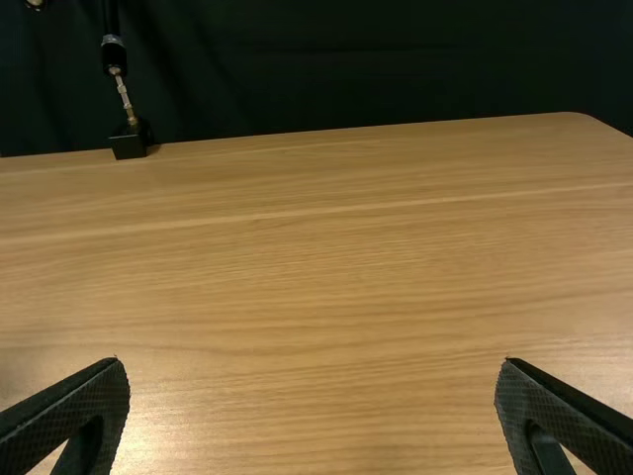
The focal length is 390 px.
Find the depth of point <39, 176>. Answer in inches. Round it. 21 inches
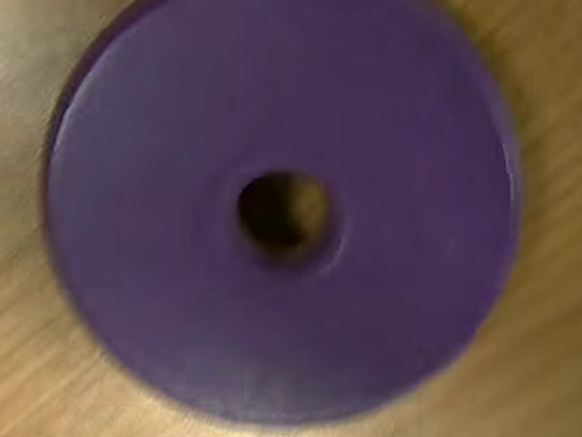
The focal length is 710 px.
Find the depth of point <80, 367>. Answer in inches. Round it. 5 inches
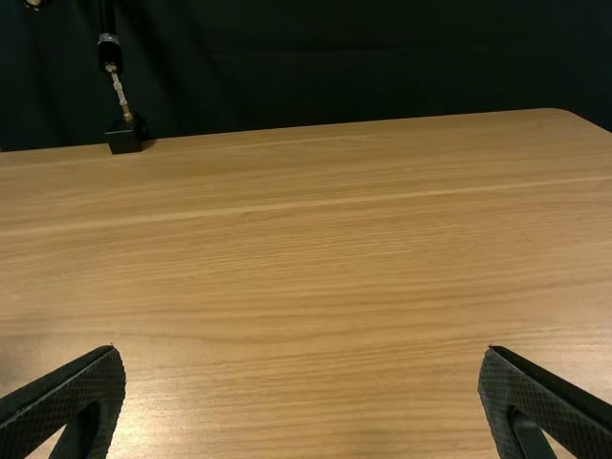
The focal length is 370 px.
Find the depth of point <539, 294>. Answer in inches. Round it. 12 inches
